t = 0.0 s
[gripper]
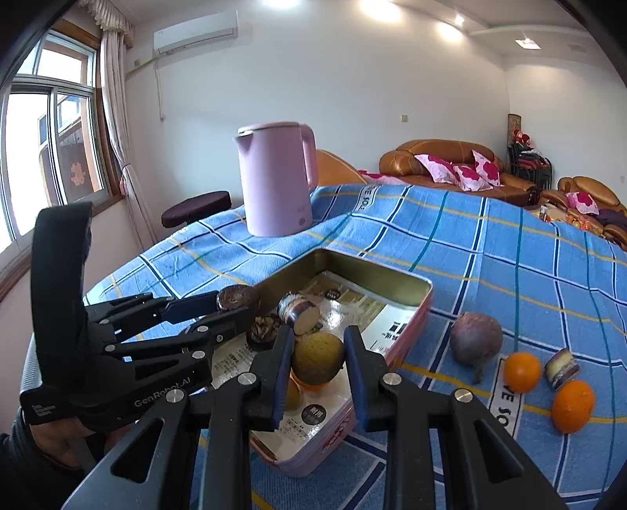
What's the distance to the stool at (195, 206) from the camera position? Somewhere near 1.65 m.
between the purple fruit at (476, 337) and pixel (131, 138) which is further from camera Pixel (131, 138) is more distant.
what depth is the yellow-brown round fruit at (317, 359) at About 0.10 m.
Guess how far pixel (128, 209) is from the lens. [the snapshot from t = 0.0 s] Its depth is about 1.52 m.
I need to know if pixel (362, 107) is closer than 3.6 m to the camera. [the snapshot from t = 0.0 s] Yes.
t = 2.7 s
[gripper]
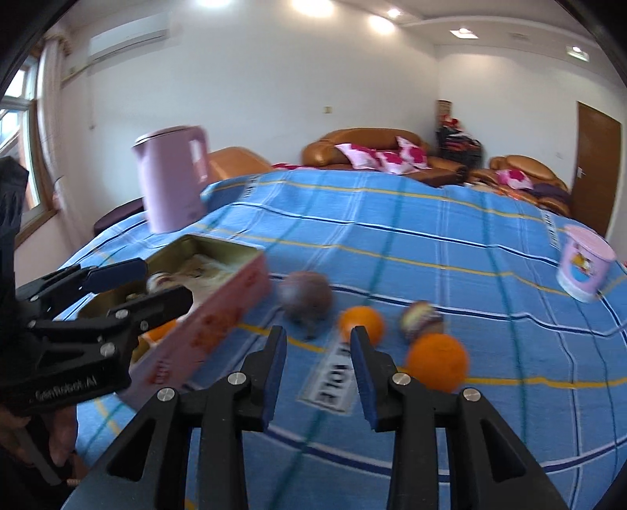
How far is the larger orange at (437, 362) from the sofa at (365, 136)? That's roughly 2.91 m.
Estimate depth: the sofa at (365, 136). About 2.48 m.
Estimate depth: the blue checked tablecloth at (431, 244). Somewhere near 0.32 m.
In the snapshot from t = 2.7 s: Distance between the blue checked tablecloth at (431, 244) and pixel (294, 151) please About 2.48 m, straight-line.
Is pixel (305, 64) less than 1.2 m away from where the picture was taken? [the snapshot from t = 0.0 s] No.
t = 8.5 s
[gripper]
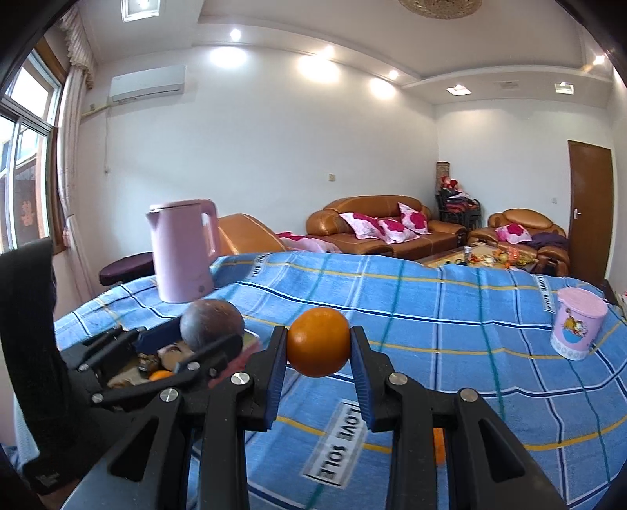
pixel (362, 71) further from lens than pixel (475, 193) No.
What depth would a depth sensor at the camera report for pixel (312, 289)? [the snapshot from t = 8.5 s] I'd say 0.46 m.
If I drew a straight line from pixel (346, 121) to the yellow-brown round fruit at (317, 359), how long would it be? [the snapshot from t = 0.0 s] I get 2.54 m.
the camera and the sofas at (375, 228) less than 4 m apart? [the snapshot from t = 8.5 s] Yes.
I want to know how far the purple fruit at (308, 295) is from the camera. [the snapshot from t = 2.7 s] 0.19 m or so.
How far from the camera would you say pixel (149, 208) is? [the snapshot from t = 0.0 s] 1.66 m from the camera.
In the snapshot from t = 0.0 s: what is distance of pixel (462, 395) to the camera Close to 0.06 m.
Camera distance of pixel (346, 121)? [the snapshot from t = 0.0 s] It's about 2.09 m away.
